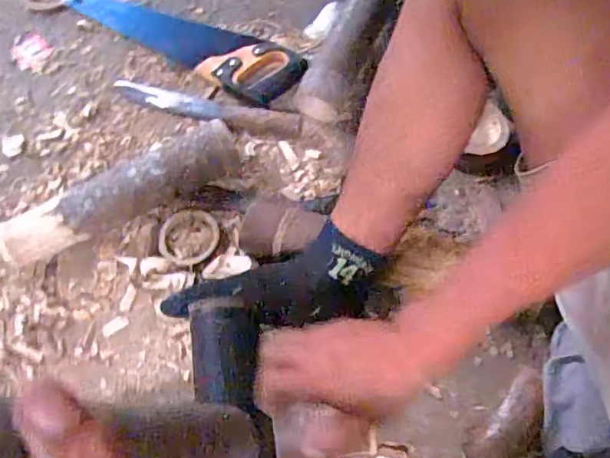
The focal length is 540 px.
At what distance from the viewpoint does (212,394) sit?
55.6cm

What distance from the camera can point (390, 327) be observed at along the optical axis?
0.581 m

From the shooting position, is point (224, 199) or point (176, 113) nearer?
point (224, 199)

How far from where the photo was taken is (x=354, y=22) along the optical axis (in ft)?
2.549

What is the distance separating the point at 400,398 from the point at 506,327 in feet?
0.436

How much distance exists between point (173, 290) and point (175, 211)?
0.104m

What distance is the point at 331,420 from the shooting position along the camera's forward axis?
0.578m

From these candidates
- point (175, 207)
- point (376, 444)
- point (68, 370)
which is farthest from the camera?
point (175, 207)

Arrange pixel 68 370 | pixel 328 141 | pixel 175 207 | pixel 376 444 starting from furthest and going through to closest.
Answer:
pixel 328 141
pixel 175 207
pixel 68 370
pixel 376 444

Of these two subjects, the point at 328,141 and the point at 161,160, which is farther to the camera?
the point at 328,141

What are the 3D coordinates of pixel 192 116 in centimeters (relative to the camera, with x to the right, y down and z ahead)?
(-17.0, -17.1, 80.7)

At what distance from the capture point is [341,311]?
0.579 m

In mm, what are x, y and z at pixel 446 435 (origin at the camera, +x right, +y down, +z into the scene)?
(147, 214, 576)

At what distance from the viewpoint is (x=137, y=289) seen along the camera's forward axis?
2.218 feet

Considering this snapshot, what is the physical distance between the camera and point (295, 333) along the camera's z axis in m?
0.579

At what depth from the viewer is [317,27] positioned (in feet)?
2.759

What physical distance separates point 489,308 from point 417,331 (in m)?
0.078

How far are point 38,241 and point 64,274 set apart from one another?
0.053m

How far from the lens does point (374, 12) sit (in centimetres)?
77.3

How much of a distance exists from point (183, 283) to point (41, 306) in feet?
0.583

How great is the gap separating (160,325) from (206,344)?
0.417 feet

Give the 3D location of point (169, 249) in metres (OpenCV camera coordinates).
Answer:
(-0.176, 0.027, 0.698)
